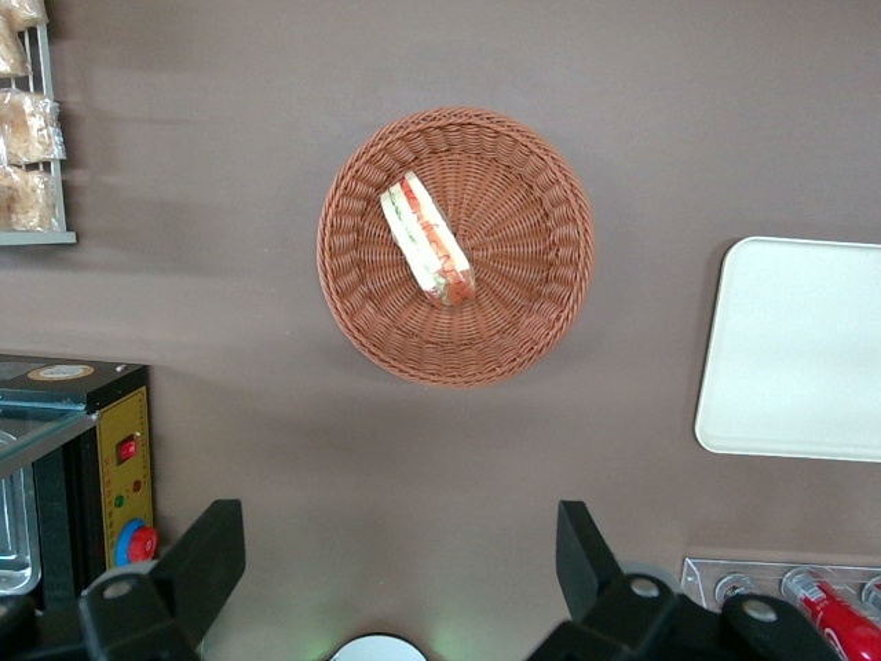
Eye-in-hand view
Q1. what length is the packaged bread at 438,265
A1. Around 14.9cm.

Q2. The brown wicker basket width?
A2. Around 29.1cm.

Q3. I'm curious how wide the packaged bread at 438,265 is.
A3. Around 5.2cm.

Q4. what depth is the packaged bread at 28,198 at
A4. Around 56.8cm.

